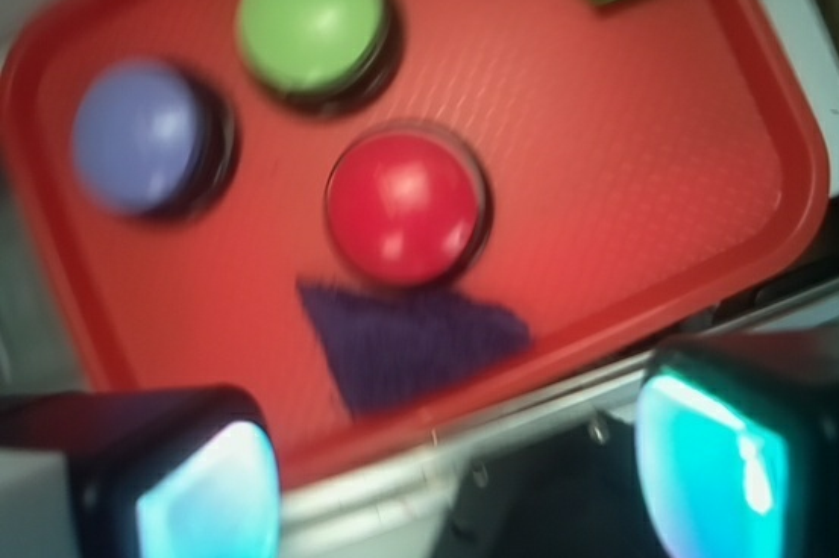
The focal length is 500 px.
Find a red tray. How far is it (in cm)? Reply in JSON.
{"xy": [668, 170], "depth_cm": 26.3}
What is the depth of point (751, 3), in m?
0.25
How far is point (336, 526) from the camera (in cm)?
25.8
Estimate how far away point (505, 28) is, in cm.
26.9
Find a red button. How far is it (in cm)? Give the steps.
Location: (402, 205)
Opposite edges: (325, 206), (487, 206)
Size in the image = 487 - 325 = 162 px
Actual size: about 8.0 cm
Depth = focal length * actual size / size in the image = 500 * 8.0 / 162 = 24.7 cm
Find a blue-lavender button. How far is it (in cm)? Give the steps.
Location: (141, 138)
Opposite edges: (73, 140), (234, 140)
Size in the image = 234 - 73 = 161 px
Actual size: about 8.3 cm
Depth = focal length * actual size / size in the image = 500 * 8.3 / 161 = 25.8 cm
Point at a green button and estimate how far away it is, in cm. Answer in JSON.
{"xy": [311, 15], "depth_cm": 24.1}
